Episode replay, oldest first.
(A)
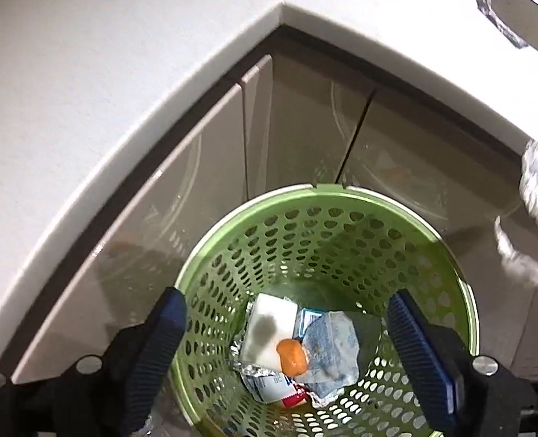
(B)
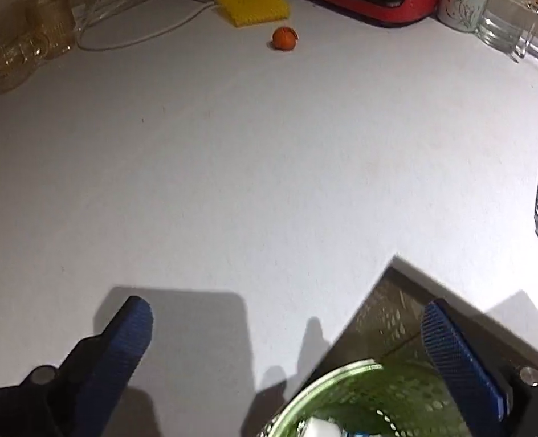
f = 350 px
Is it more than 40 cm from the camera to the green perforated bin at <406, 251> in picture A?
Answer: no
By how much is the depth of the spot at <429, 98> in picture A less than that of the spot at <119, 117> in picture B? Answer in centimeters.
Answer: 14.0
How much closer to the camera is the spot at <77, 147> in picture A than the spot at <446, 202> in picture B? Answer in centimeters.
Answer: 13.7
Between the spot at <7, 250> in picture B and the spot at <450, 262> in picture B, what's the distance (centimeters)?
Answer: 36.6
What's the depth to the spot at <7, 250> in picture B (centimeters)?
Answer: 24.0
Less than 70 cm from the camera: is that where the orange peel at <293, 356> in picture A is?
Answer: yes
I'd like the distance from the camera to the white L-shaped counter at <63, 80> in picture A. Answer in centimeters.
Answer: 15.7
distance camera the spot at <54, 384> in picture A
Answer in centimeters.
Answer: 7.0
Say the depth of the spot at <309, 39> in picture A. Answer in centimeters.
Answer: 20.8
